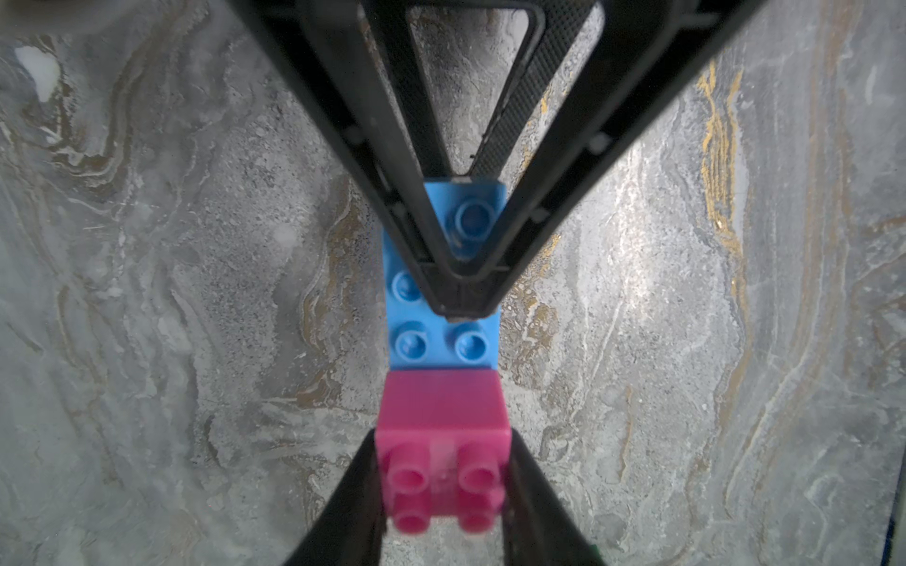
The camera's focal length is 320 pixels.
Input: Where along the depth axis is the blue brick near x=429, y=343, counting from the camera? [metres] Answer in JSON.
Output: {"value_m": 0.086}
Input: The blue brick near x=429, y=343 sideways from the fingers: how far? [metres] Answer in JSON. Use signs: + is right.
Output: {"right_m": -0.005}
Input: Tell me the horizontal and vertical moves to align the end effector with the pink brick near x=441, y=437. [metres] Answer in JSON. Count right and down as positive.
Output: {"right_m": -0.001, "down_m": -0.024}
